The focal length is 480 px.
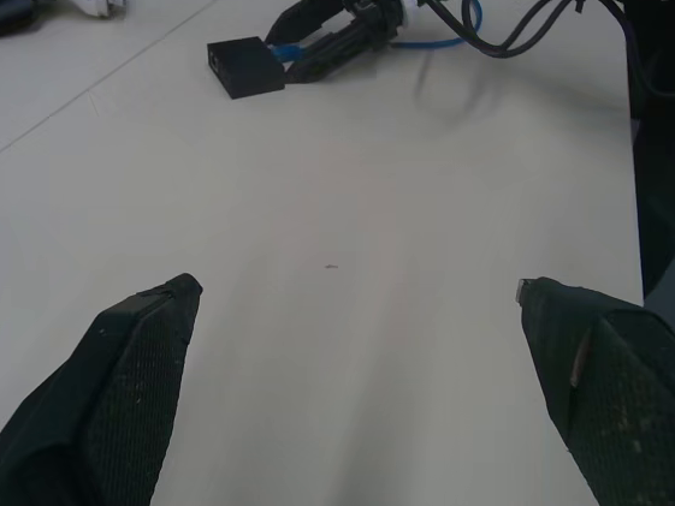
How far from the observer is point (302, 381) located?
0.205 metres

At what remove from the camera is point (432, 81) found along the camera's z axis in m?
0.385

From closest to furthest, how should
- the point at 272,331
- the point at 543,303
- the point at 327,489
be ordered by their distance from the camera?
the point at 543,303, the point at 327,489, the point at 272,331

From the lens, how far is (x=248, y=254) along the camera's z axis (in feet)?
0.818

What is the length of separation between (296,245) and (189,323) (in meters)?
0.160

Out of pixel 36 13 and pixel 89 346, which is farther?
pixel 36 13

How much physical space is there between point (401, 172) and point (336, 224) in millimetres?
66

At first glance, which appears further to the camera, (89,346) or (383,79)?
(383,79)

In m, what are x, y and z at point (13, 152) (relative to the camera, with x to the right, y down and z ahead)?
(-0.202, -0.063, 0.286)

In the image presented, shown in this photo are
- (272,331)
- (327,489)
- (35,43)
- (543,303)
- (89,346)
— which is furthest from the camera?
(35,43)

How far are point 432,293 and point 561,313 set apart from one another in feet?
0.521

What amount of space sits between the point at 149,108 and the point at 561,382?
0.322 metres

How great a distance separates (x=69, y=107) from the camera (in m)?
0.321

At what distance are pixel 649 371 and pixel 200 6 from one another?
479 mm

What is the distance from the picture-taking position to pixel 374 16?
0.347 meters

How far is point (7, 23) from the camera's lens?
37.1 cm

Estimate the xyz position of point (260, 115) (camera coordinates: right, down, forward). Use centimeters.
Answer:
(-5.4, -9.7, 33.3)

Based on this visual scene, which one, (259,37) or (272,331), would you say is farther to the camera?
(259,37)

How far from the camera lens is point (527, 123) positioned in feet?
1.180

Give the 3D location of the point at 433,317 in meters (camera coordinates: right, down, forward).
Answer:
(0.047, 0.032, 0.235)

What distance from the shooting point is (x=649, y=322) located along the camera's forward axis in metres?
0.073

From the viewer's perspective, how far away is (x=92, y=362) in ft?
0.214

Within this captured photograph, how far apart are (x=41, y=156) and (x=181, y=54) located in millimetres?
149
